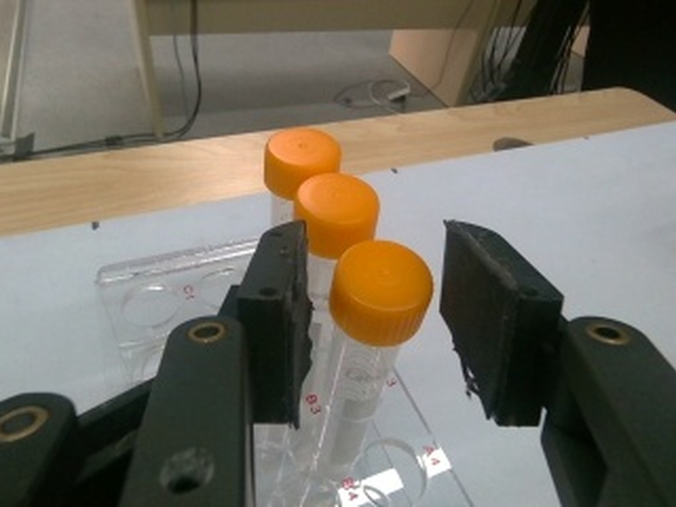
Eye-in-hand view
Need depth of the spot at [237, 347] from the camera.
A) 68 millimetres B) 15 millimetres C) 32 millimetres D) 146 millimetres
A
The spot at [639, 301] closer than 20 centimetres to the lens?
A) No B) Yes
A
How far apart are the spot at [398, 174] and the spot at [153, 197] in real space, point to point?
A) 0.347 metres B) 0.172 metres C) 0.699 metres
B
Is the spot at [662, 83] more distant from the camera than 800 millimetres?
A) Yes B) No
A
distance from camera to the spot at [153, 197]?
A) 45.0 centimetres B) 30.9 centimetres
B
